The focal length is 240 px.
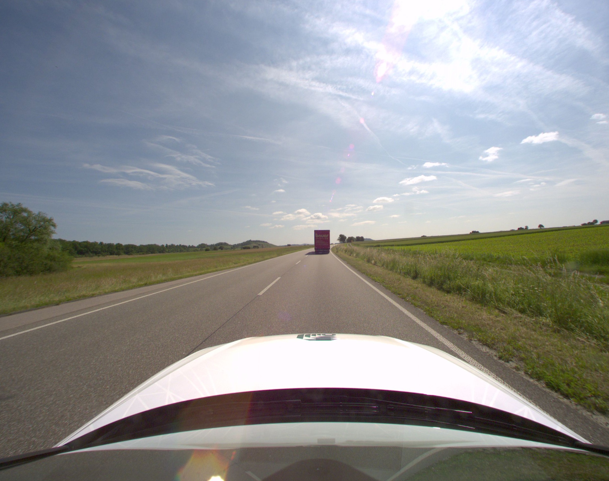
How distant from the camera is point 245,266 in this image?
19.1m

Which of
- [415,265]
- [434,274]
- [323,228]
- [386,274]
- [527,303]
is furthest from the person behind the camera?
[323,228]

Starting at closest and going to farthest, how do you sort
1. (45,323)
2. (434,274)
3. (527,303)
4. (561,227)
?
1. (527,303)
2. (45,323)
3. (434,274)
4. (561,227)

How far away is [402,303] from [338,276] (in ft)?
17.7

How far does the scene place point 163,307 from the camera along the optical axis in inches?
245

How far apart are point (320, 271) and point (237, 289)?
6.01 metres

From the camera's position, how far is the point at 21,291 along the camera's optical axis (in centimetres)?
1389

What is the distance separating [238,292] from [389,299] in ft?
15.5

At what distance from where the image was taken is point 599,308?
3.92 metres

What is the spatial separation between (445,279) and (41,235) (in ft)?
229

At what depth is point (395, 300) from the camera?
6.23 meters

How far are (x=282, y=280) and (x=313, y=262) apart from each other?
10.5 meters

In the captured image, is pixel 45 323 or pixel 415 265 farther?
pixel 415 265

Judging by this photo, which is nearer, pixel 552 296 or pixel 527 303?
pixel 552 296

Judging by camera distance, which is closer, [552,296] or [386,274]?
[552,296]

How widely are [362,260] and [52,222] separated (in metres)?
63.8

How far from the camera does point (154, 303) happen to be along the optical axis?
22.5ft

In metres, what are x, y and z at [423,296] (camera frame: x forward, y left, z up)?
(6.61, -3.37, -1.55)

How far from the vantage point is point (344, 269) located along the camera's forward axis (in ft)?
47.5

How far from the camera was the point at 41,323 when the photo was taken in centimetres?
534

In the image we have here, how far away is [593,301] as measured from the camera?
4.03m

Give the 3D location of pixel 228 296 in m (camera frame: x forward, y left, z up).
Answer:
(7.34, 2.31, -1.68)

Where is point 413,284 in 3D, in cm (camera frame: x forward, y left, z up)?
(846, -396, -158)
